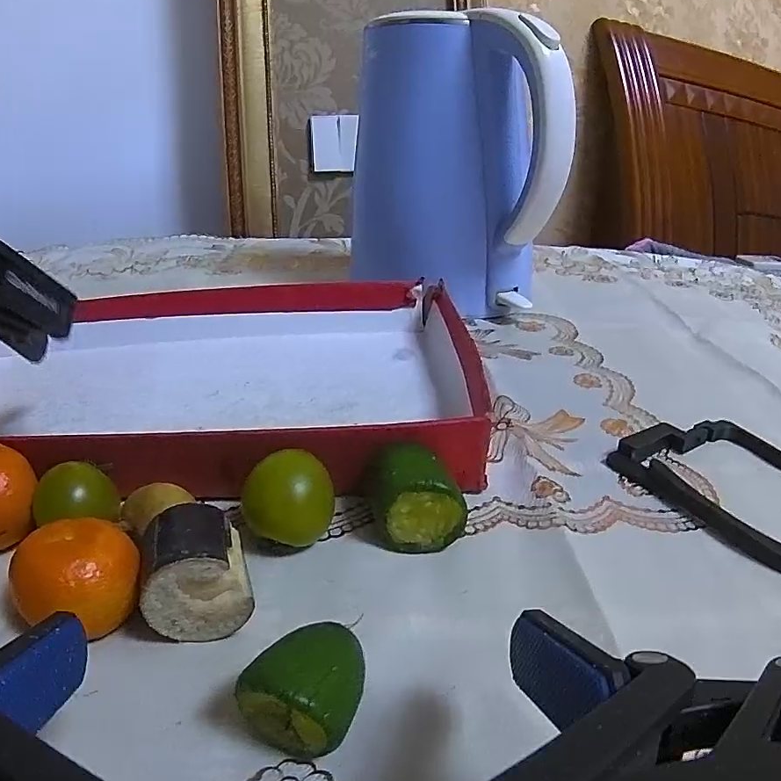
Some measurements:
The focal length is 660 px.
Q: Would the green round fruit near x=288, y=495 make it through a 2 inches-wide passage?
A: Yes.
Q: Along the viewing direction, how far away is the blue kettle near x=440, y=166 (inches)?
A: It's 16.6 inches away.
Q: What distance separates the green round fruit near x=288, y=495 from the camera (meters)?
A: The camera is 0.234 meters from the green round fruit near x=288, y=495.
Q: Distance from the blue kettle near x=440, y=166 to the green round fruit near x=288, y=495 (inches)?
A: 12.0 inches
